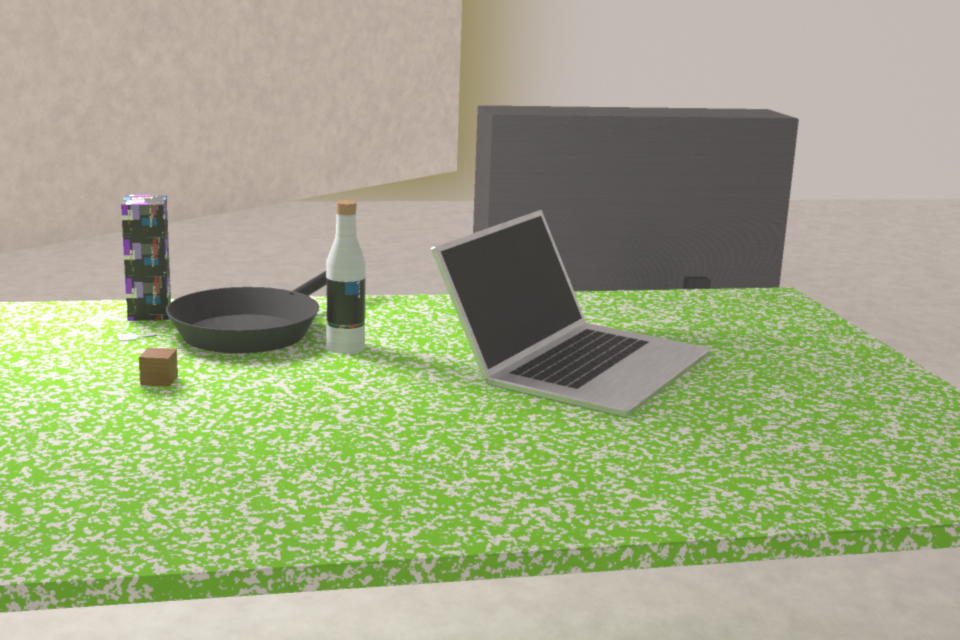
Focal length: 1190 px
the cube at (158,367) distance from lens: 1.66 metres
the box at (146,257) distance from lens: 1.92 metres
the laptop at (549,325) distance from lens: 1.89 metres
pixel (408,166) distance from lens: 7.14 metres
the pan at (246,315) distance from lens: 1.98 metres
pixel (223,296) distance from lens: 1.98 metres
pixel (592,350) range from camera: 1.85 metres
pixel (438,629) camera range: 2.44 metres
